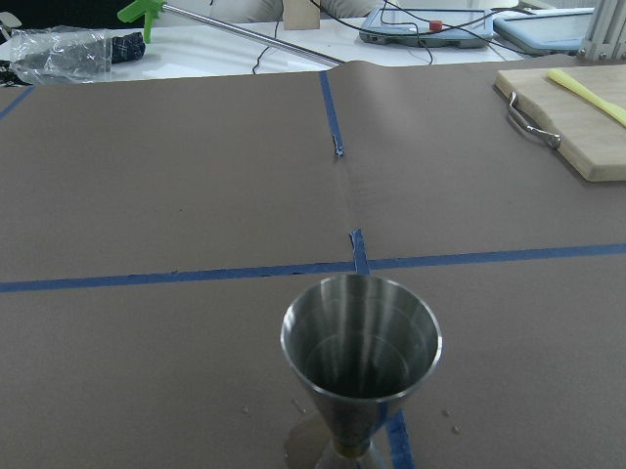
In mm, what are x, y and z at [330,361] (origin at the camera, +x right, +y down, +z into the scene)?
(6, 45, 165)

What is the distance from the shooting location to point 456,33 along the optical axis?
3.274ft

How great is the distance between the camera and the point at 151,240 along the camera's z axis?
14.04 inches

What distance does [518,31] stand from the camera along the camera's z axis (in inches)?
39.27

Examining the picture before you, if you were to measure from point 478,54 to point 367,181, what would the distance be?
0.731 m

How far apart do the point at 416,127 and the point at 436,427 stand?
34.0 cm

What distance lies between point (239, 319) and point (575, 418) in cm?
19.6

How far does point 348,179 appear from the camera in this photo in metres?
0.417

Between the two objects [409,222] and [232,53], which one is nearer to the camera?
[409,222]

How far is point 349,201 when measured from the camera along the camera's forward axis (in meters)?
0.389

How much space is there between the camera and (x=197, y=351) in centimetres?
27.4

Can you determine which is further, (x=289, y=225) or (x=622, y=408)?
(x=289, y=225)

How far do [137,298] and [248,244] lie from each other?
0.290 ft

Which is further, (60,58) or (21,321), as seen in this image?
(60,58)

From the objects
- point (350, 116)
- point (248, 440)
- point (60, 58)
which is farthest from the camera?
point (60, 58)

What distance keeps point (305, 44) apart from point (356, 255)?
2.873 ft

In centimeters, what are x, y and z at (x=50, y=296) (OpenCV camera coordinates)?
(-18.1, 4.1, 31.3)

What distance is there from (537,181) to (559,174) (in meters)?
0.027

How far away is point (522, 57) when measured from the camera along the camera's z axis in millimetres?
956

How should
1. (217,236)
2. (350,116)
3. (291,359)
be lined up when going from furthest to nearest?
(350,116) > (217,236) > (291,359)

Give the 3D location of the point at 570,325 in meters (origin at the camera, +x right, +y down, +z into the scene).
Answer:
(0.158, 0.055, 0.279)

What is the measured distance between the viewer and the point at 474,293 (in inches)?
11.92

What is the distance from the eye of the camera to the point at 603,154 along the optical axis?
403 millimetres
